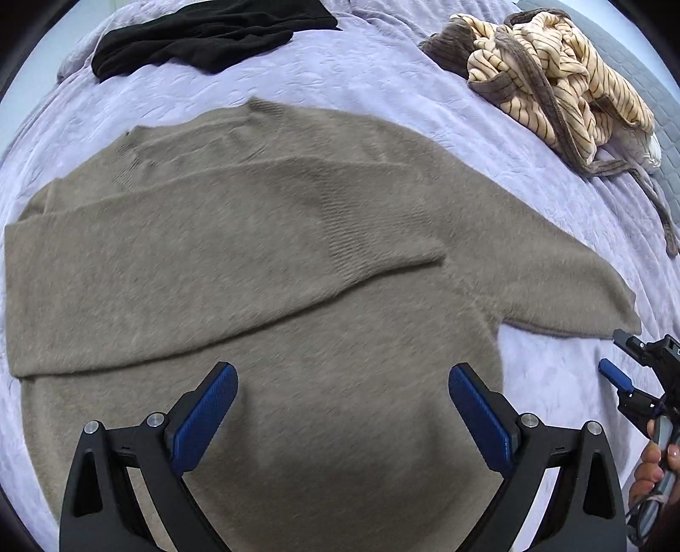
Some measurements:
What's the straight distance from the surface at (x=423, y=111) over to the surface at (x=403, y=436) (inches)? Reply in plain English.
Straight line: 11.5 inches.

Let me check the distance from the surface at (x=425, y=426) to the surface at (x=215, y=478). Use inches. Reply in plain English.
roughly 4.7 inches

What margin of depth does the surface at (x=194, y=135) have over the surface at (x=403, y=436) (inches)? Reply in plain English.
Looks like 1.4 inches.

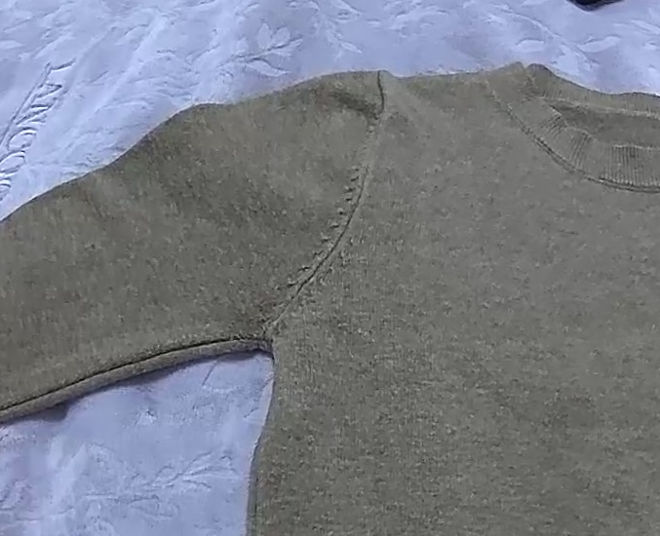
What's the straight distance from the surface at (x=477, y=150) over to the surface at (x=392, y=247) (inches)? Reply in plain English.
Straight line: 3.4 inches.

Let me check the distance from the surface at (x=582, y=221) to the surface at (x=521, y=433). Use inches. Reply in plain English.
roughly 5.1 inches

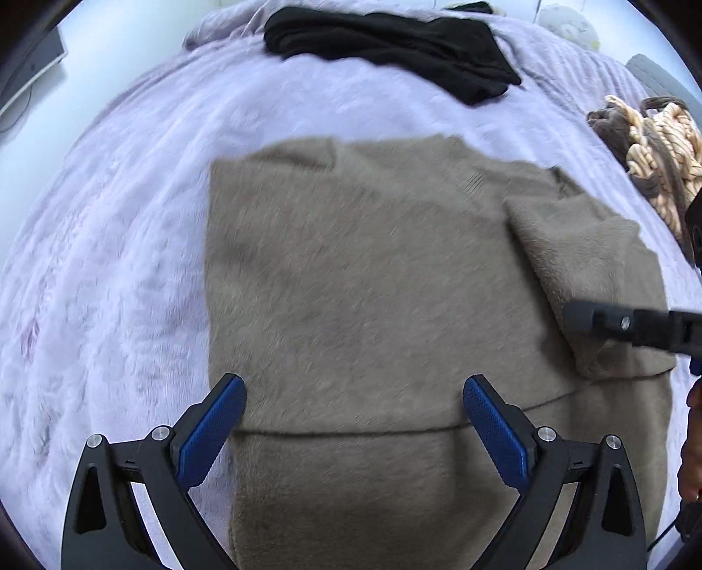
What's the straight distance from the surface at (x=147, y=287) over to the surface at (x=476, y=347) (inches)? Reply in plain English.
Straight line: 7.6 inches.

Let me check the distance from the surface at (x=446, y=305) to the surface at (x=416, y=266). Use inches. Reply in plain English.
roughly 1.0 inches

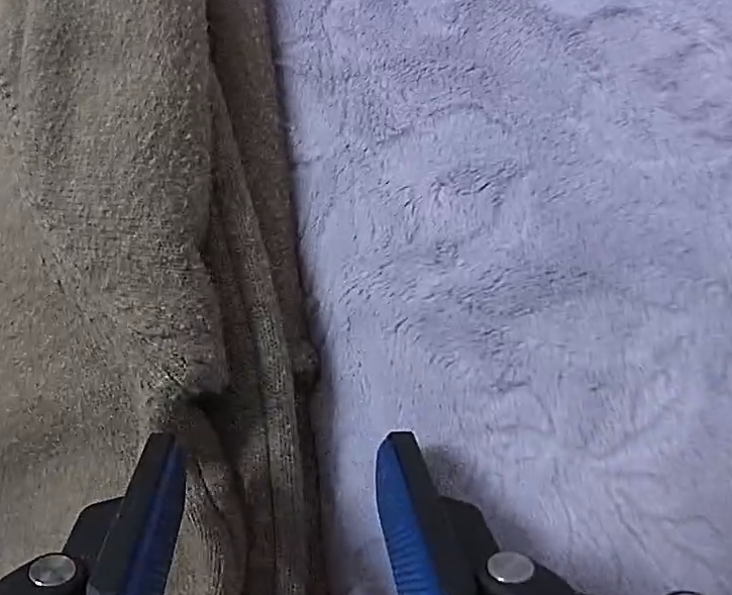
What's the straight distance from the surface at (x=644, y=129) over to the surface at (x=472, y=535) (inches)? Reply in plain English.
Straight line: 3.2 inches.

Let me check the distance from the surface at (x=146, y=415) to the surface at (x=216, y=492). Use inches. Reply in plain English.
roughly 0.9 inches

